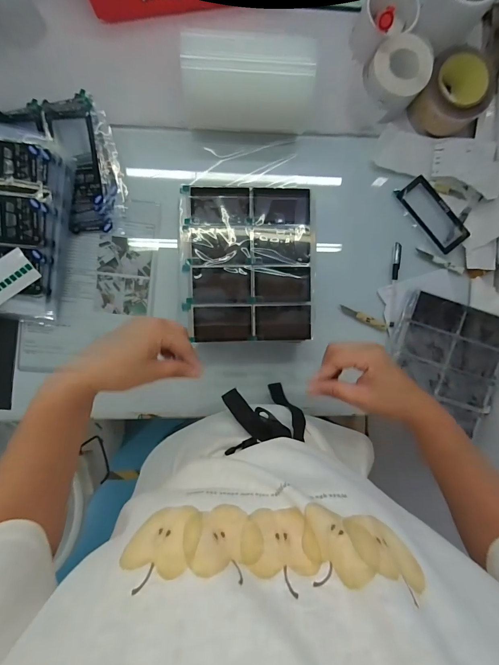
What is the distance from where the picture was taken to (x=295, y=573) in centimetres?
18.0

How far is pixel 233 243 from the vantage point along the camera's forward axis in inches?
17.67

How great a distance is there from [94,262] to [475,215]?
0.673 m

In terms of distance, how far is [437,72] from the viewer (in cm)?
49.0

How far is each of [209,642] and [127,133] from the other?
61.8cm

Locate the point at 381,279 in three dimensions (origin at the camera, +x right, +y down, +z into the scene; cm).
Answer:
(24.0, -9.7, 56.4)

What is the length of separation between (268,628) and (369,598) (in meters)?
0.054

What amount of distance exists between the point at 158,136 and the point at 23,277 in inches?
12.33

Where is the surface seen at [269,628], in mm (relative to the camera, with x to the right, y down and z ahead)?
(9, 143, 150)

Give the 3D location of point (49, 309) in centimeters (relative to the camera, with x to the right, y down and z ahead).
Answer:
(-32.6, -3.7, 50.5)

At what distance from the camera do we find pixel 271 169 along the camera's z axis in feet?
1.826

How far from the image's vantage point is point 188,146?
532mm

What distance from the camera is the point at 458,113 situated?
1.686ft

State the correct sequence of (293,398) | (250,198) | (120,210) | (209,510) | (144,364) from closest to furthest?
(209,510) < (144,364) < (250,198) < (120,210) < (293,398)

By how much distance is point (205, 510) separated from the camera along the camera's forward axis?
8.48 inches

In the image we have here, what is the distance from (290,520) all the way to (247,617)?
6.4 cm

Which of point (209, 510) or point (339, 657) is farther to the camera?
point (209, 510)

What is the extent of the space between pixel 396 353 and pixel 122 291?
1.610 feet

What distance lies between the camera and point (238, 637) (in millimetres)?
149

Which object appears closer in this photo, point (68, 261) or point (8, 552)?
point (8, 552)

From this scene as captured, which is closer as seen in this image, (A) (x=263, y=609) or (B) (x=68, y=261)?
(A) (x=263, y=609)

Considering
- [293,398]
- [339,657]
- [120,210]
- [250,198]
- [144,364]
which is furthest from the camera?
[293,398]

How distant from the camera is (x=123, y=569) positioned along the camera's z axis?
7.04 inches
